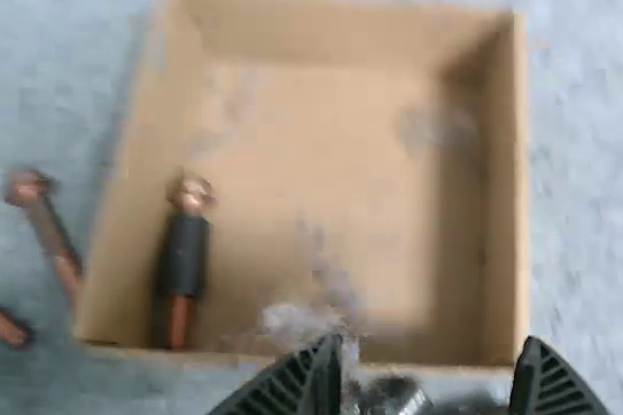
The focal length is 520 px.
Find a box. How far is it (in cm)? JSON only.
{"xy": [504, 183], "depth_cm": 22.2}
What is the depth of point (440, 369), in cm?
18.3
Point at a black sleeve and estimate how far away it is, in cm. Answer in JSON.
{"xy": [182, 258], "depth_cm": 21.6}
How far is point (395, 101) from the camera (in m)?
0.268
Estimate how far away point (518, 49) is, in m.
0.221
